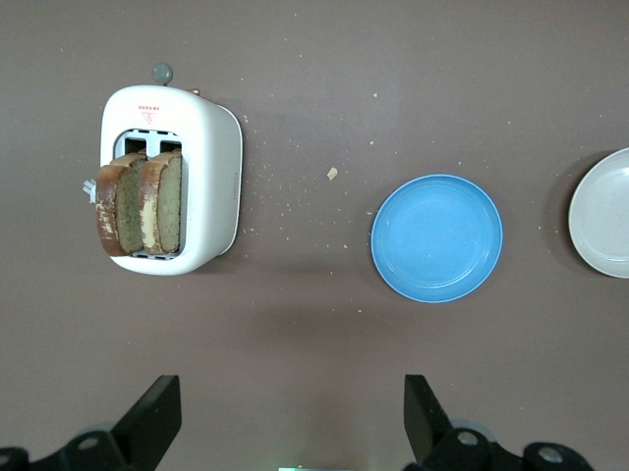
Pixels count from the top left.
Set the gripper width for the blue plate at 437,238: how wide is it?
20.0 centimetres
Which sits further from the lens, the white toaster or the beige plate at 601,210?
The beige plate
